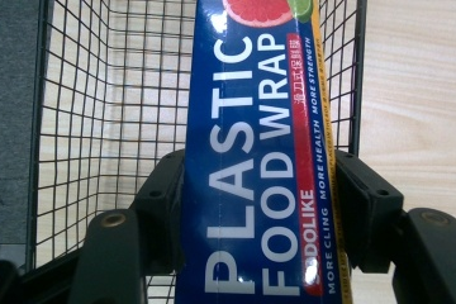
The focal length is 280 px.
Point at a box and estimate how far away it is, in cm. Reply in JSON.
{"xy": [261, 231], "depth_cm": 7.9}
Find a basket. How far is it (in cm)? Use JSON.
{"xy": [115, 43], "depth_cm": 19.6}
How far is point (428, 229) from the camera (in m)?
0.06
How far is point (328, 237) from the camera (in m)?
0.08
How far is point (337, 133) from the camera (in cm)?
20.7
